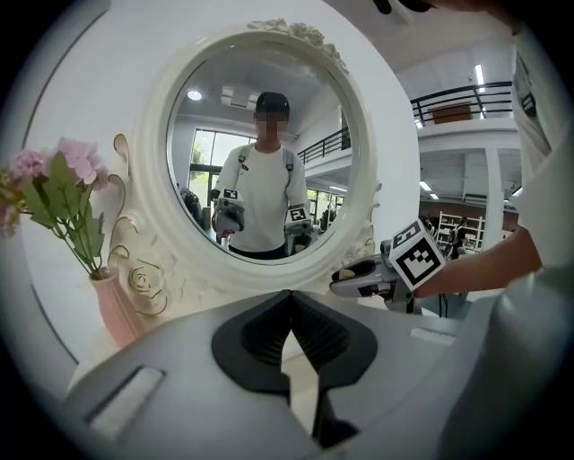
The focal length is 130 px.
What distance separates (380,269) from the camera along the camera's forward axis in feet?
0.659

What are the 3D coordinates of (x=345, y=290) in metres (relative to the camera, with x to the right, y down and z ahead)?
(0.103, 0.111, 0.220)

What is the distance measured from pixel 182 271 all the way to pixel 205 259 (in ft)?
0.147

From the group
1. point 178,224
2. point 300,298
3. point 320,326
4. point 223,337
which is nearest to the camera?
point 223,337

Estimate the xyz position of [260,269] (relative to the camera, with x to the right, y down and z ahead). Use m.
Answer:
(-0.054, 0.079, 0.251)

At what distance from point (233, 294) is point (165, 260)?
131 mm

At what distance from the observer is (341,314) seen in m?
0.068

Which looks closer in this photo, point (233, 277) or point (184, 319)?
point (184, 319)

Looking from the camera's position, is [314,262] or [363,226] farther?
[363,226]

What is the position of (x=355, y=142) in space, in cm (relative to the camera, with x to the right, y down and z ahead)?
(19.0, -24.6, 32.2)

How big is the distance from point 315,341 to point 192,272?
209 mm

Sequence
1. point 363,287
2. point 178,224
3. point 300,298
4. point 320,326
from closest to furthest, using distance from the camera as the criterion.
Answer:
point 320,326, point 300,298, point 178,224, point 363,287

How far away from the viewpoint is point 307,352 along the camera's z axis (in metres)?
0.082

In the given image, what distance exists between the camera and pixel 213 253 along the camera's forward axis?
209 millimetres

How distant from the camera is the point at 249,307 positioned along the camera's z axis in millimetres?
77

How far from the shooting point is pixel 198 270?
0.636ft

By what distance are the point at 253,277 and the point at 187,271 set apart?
11.4cm

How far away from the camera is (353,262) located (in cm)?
26.9

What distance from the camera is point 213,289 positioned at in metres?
0.211

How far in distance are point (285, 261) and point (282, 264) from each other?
1.1cm

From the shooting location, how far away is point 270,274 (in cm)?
25.5

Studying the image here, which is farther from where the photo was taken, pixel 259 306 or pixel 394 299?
pixel 394 299
